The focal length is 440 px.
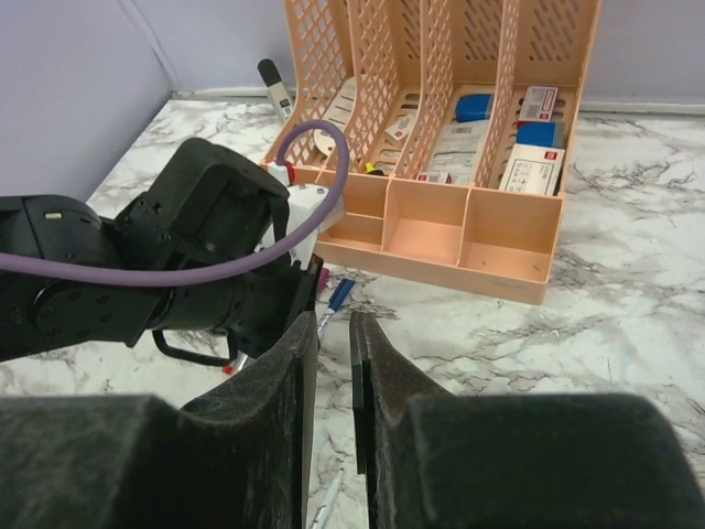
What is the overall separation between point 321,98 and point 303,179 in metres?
0.167

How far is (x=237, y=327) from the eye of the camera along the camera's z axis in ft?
1.059

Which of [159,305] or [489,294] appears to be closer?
[159,305]

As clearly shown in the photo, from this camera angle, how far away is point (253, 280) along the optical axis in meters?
0.318

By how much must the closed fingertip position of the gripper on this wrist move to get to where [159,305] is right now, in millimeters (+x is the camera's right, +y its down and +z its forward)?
(-107, 5, 102)

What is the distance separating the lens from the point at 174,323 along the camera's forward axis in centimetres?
27.1

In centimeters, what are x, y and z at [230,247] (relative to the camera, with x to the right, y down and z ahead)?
(-7.6, -1.2, 26.6)

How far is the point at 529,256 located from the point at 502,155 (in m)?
0.146

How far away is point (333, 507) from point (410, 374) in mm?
334

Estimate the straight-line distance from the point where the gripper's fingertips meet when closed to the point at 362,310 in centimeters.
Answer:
31.8

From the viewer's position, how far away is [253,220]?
0.268 metres

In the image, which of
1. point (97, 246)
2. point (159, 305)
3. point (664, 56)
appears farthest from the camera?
point (664, 56)

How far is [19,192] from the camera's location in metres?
0.625

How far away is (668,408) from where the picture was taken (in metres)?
0.351

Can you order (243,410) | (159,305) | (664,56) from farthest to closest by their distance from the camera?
(664,56) > (159,305) > (243,410)

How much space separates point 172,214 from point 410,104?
475 mm

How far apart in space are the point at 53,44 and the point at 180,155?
0.576 metres

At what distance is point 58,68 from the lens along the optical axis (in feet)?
2.108

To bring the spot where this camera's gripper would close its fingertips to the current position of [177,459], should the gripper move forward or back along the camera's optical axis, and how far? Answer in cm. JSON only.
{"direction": "back", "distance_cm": 11.1}

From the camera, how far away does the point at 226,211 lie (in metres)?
0.257

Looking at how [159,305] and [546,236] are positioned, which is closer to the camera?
[159,305]

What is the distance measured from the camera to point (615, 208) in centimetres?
46.2

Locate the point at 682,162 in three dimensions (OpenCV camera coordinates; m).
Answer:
(0.364, -0.115, 0.475)

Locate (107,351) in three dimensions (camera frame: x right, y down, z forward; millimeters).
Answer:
(-296, 101, 515)

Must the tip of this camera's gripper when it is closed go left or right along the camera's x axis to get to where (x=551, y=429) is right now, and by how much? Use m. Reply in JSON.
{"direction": "right", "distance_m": 0.022}

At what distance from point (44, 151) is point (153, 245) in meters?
0.562
